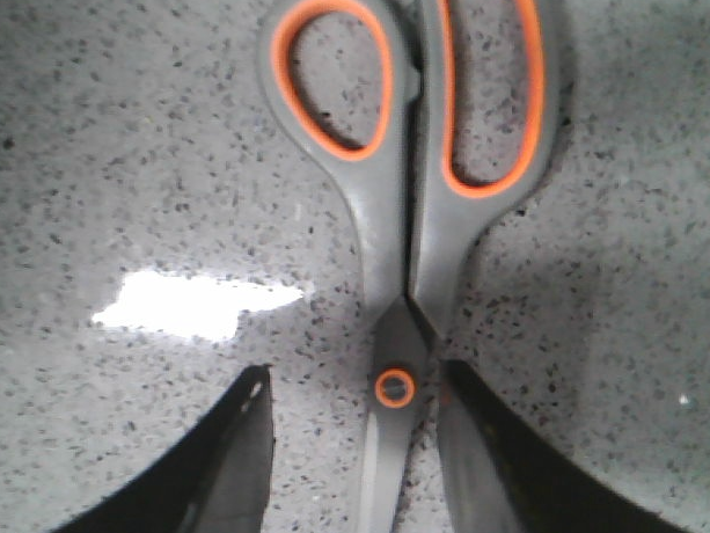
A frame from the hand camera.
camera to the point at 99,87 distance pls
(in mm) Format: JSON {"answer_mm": 163}
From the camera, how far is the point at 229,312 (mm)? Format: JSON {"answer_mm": 167}
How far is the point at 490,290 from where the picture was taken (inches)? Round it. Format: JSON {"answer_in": 6}
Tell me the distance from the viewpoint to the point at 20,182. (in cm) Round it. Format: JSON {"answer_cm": 17}
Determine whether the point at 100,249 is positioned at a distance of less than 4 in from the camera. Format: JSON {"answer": false}
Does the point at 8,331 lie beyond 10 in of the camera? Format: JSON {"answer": false}
